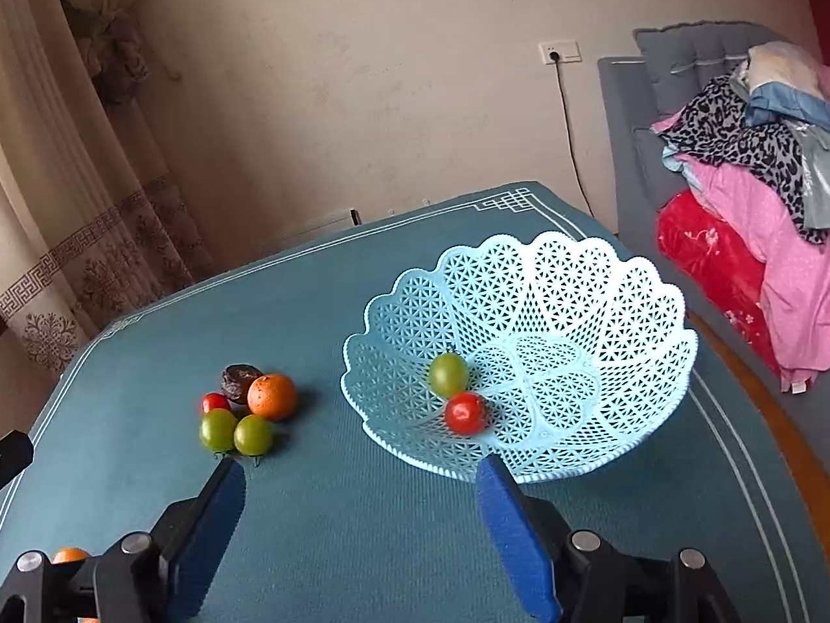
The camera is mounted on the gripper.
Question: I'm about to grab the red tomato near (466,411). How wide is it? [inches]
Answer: roughly 1.0 in

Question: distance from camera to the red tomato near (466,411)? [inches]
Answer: Its depth is about 8.9 in.

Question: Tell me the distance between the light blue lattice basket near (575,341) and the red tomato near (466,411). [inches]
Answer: Close to 4.4 in.

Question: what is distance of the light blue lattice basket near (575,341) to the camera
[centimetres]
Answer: About 26.4 cm from the camera.

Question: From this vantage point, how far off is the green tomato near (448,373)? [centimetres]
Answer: The camera is 25.6 cm from the green tomato near (448,373).

